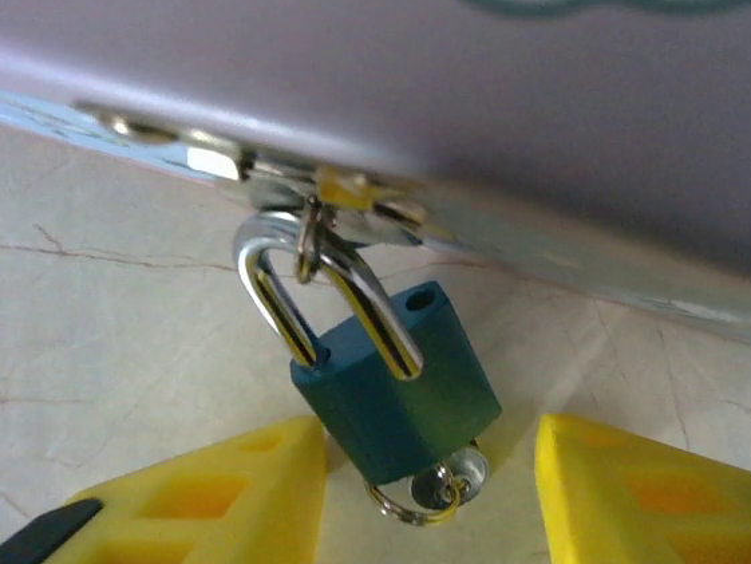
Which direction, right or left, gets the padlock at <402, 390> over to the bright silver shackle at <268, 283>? Left
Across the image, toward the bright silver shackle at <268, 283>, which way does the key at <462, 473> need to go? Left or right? Left
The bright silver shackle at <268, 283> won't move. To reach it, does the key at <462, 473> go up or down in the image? Up
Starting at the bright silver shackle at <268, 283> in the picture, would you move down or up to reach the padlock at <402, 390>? Down
